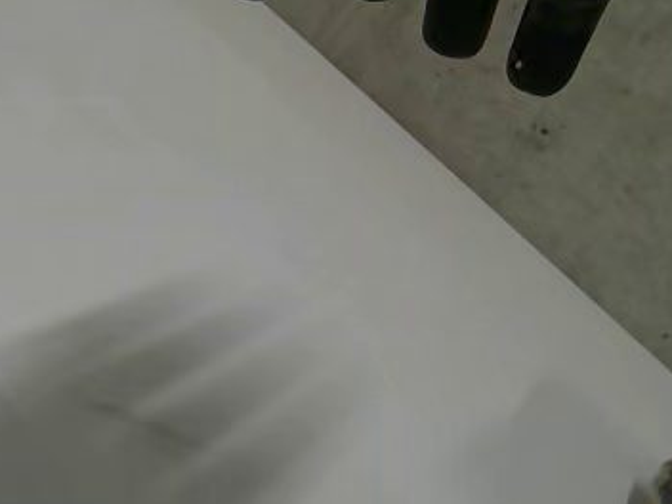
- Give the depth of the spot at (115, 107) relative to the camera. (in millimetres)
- 383 mm.
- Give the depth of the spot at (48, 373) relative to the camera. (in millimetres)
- 229 mm.
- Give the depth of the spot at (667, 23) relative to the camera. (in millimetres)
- 618 mm.
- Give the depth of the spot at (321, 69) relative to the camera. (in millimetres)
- 686 mm.
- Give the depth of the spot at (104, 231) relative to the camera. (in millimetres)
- 300 mm.
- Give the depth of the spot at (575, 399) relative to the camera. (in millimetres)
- 479 mm.
